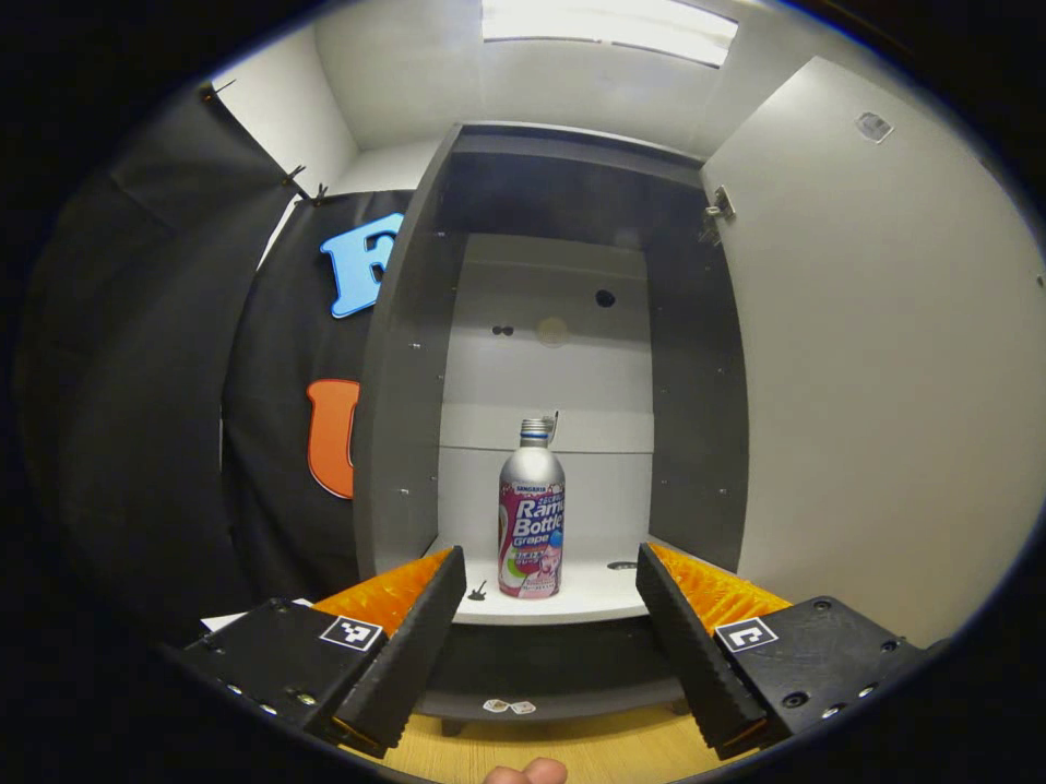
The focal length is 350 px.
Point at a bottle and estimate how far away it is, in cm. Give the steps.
Location: (534, 476)
Edges: (499, 504), (562, 505)
Size in the image = √((562 − 499)² + (505 − 504)²) = 63 px
Physical size ≈ 5.5 cm
Depth = focal length × physical size / size in the image = 350 × 5.5 / 63 = 30.6 cm
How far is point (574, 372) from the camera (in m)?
0.563
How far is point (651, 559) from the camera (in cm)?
13.0
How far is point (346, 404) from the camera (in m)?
0.636
